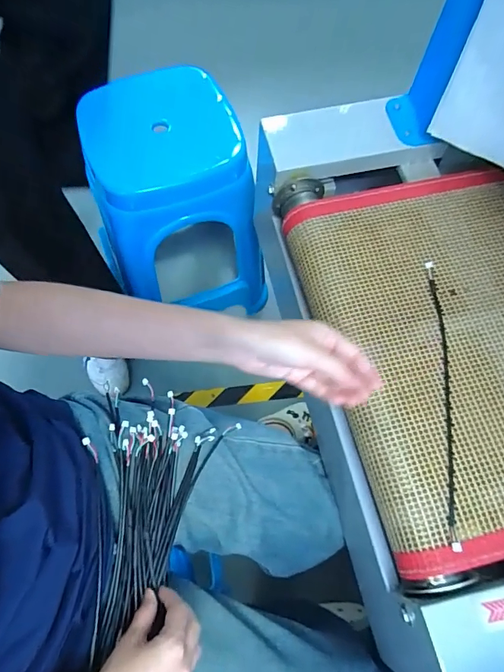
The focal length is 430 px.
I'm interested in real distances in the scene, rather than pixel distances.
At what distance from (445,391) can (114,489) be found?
1.113 feet

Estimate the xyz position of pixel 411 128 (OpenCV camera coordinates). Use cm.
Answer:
(18.4, -24.0, 52.3)

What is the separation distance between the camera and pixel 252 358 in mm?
364

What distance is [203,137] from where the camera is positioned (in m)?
0.770

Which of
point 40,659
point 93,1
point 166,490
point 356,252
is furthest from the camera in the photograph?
point 93,1

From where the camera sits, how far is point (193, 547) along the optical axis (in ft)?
1.530

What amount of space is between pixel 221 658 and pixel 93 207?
2.984 feet

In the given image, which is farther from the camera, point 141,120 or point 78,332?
point 141,120

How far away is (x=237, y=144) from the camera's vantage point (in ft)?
2.535

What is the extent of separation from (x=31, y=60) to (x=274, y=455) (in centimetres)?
76.1

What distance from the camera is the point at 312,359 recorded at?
0.360 meters

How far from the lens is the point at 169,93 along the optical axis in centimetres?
76.1

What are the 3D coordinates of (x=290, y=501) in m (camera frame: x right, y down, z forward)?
(0.044, 0.194, 0.491)

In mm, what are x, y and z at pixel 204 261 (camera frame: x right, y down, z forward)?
(-126, -194, 1123)

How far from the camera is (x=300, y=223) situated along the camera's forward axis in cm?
49.0

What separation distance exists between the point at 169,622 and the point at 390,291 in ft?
1.261

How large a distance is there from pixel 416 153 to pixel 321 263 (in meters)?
0.188

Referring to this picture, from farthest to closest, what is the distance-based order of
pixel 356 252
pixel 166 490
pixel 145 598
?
pixel 356 252, pixel 166 490, pixel 145 598

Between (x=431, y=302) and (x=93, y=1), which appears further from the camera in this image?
(x=93, y=1)

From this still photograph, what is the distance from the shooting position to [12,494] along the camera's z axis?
1.049 ft

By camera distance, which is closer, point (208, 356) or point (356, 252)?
point (208, 356)

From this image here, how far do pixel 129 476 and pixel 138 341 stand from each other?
15.6cm

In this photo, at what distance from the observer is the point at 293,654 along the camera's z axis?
41.6cm
